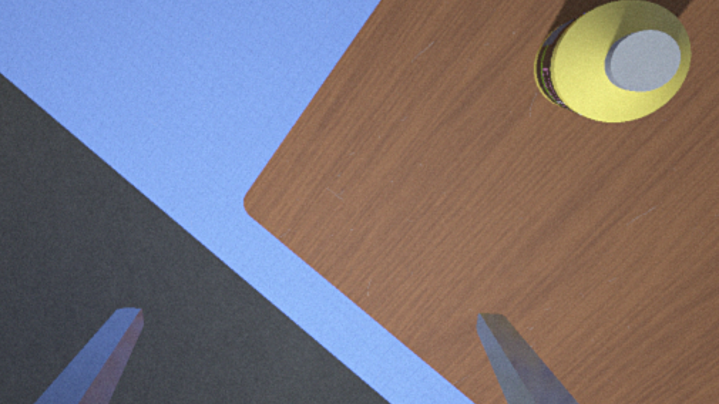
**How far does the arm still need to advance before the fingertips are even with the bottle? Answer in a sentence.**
Measured along the approach axis, the fingertips are short of the bottle by 6.3 in.

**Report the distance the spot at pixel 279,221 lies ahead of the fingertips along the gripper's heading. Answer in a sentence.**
The spot at pixel 279,221 lies ahead of the gripper tips, along the gripper axis, by 13.6 in.

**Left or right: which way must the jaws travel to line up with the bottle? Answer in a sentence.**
To grasp the bottle, the jaws have to slide right.

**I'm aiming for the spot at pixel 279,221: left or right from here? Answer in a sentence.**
The spot at pixel 279,221 lies to the gripper's left.

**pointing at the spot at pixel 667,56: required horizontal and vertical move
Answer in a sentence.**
For a straight-on approach to the spot at pixel 667,56, shift the end effector 6.9 in right and 1.8 in up.

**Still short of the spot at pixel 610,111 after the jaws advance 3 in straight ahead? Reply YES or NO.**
YES.

